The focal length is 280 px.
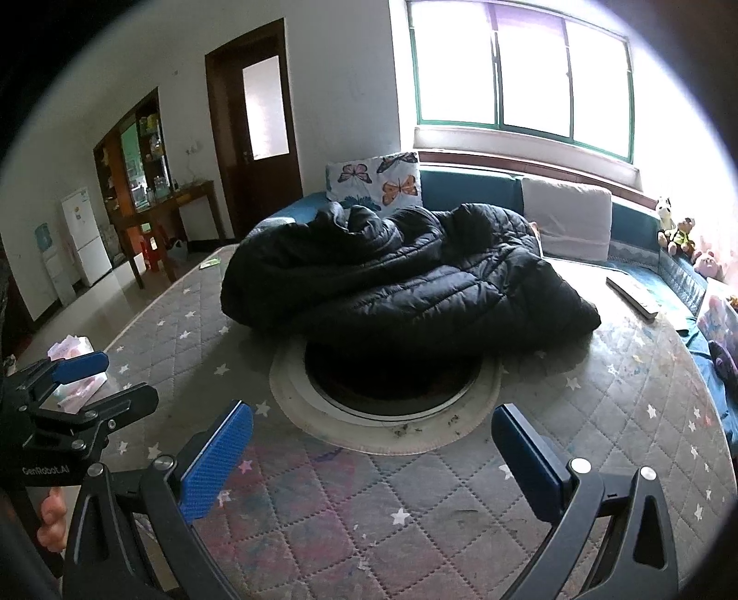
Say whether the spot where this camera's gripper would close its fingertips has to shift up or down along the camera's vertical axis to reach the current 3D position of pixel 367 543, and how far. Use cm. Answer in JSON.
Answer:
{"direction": "down", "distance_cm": 15.0}

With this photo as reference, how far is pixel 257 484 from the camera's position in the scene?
8.97 inches

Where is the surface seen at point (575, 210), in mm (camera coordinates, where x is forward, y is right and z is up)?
(1155, 1098, 576)

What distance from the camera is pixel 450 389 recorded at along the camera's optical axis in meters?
0.318

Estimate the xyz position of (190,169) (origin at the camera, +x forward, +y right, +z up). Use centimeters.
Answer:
(186.8, -158.3, 129.9)

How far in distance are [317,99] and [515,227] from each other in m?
1.638

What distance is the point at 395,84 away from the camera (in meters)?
1.240

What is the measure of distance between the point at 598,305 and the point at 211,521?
2.104 ft

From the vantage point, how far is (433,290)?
0.338 m

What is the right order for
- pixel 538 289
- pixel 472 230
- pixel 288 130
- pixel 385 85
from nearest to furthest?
pixel 538 289, pixel 472 230, pixel 385 85, pixel 288 130

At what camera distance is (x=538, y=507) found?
6.4cm

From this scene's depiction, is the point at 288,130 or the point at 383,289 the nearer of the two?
the point at 383,289

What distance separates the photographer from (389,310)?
0.316 meters

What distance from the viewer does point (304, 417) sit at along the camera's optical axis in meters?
0.295

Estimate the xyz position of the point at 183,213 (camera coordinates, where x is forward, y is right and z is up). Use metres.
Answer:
(2.133, -1.772, 0.993)

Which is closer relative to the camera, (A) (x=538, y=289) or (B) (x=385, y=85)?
(A) (x=538, y=289)

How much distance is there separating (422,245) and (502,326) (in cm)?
15.8

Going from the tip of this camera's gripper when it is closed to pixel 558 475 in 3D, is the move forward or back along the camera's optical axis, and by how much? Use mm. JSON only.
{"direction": "back", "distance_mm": 69}

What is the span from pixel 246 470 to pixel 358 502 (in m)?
0.118

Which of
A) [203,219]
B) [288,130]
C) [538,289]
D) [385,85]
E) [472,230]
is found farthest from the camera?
[203,219]

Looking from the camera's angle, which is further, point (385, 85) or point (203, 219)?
point (203, 219)

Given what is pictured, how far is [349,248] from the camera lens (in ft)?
1.113

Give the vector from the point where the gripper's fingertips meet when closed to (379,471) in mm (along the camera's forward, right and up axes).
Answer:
(112, 7, -108)

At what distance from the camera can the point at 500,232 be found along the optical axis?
17.29 inches

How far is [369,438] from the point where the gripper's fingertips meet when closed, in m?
0.165

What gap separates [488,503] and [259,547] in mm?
209

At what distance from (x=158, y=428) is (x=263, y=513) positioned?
185mm
